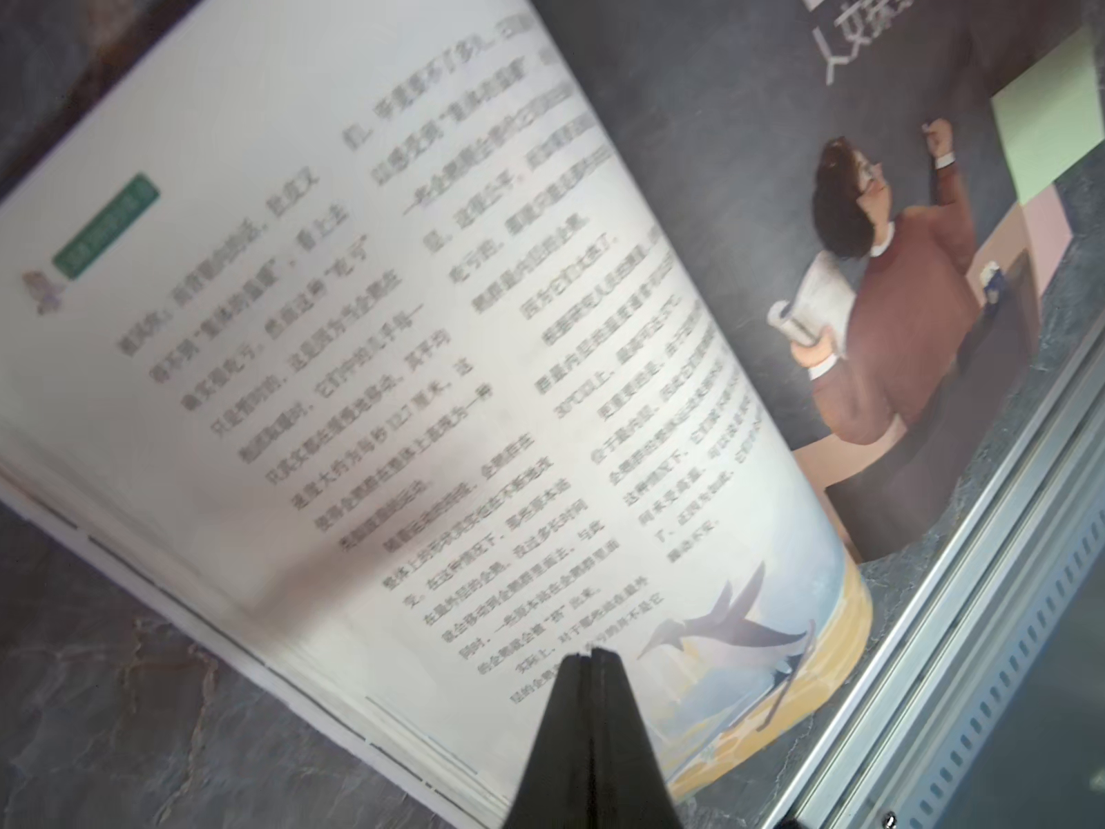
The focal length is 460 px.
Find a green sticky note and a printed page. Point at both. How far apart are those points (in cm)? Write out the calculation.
Green sticky note: at (1049, 105), depth: about 22.8 cm
Printed page: at (327, 332), depth: about 11.1 cm
Offset in the image plane: about 31.5 cm
Depth offset = 22.8 - 11.1 = 11.7 cm
Straight-line distance = sqrt(offset in the image plane^2 + depth offset^2) = sqrt(31.5^2 + 11.7^2) = 33.6 cm
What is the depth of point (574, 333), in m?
0.122
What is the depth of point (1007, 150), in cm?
21.6
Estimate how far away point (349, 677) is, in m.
0.148
